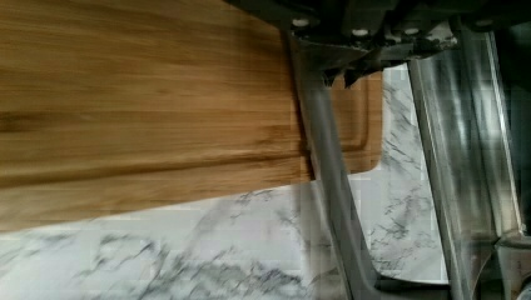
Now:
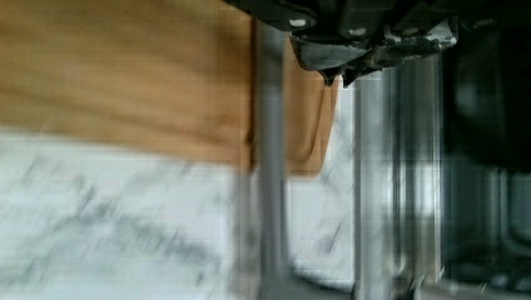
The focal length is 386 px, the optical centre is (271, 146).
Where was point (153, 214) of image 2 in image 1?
[226, 252]
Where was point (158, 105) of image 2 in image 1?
[205, 144]
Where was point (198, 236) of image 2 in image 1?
[275, 260]
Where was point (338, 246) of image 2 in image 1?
[411, 226]
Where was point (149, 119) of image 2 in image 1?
[201, 162]
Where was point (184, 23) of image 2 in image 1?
[209, 45]
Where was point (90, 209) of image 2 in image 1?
[165, 268]
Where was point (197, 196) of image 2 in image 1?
[264, 220]
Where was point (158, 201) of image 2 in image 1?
[228, 238]
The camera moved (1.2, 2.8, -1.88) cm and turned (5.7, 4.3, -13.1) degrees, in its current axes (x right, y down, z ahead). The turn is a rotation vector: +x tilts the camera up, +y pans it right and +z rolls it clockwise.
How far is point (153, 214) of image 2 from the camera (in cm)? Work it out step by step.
Match in image 1: (226, 252)
Lens distortion: small
With the camera's turn undone = (226, 252) rotated by (-5.7, -4.3, 13.1) degrees = (166, 279)
Disparity in y = 279 - 214 = 65 px
Pixels from centre = 279 - 146 = 133 px
Depth = (focal length * move down - pixels from centre * move ahead) / disparity = (386 * 2.8 - 133 * (-1.88)) / 65 = (1080.8 - (-250.04)) / 65 = 1330.84 / 65 = 20.5 cm
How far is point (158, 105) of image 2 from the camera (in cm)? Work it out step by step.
Match in image 1: (205, 144)
Lens distortion: small
With the camera's turn undone = (205, 144) rotated by (-5.7, -4.3, 13.1) degrees = (173, 164)
Disparity in y = 164 - 105 = 59 px
Pixels from centre = 164 - 146 = 18 px
Depth = (focal length * move down - pixels from centre * move ahead) / disparity = (386 * 2.8 - 18 * (-1.88)) / 59 = (1080.8 - (-33.84)) / 59 = 1114.64 / 59 = 18.9 cm
